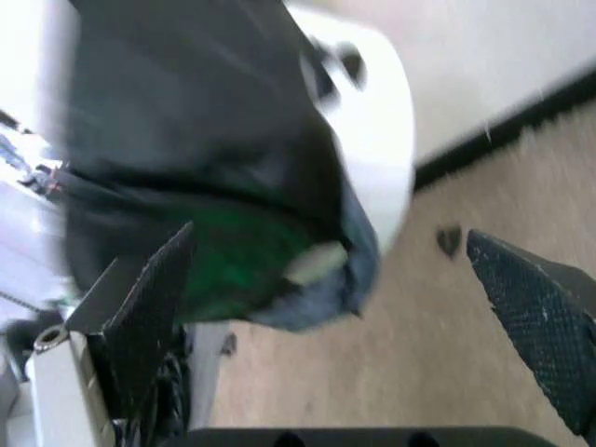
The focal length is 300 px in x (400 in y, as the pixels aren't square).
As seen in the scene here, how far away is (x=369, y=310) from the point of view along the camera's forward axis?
0.596 metres

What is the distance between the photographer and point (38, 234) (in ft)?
3.834

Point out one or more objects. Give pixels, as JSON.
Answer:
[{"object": "trash bin", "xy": [377, 150]}]
